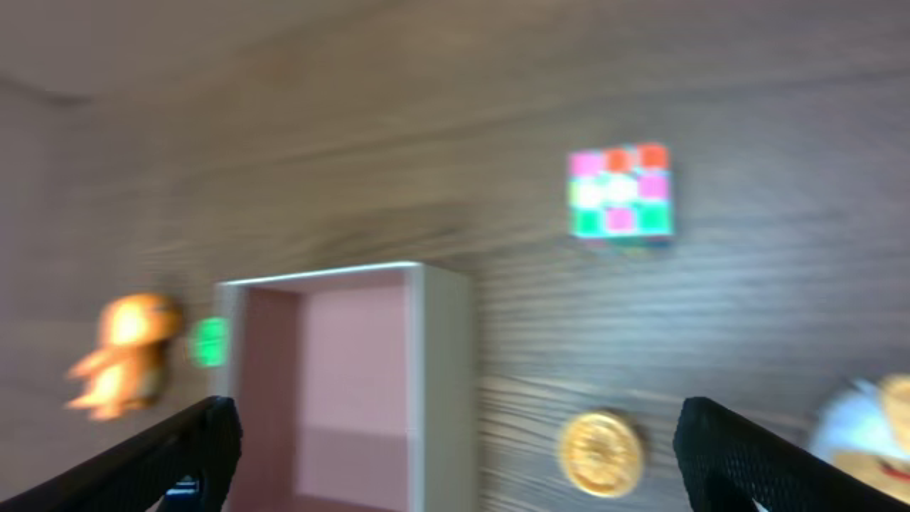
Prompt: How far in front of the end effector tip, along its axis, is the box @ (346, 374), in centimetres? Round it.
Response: 27 cm

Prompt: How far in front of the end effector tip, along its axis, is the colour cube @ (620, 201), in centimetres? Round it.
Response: 20 cm

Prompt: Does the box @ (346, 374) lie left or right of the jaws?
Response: left

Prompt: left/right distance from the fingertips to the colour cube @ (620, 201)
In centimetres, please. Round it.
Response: 10 cm to the right

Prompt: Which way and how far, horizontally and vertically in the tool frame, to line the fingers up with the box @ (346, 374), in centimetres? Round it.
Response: 10 cm to the left, then 21 cm down

